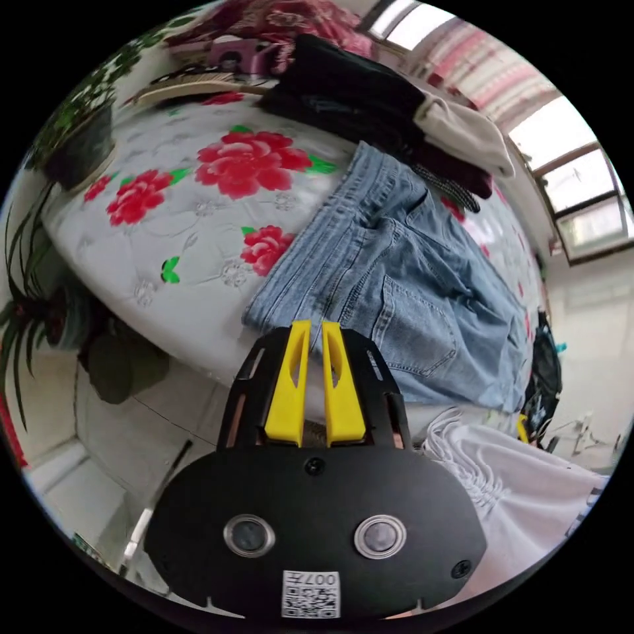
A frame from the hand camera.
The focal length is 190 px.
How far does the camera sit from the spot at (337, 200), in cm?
About 26.3 cm.
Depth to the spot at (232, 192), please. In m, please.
About 0.229 m.
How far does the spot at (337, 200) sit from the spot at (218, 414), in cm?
About 110.1 cm.
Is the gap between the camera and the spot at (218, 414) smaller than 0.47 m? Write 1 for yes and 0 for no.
0
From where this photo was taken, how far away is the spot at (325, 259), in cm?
About 24.3 cm.
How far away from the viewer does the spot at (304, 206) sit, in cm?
About 26.2 cm.
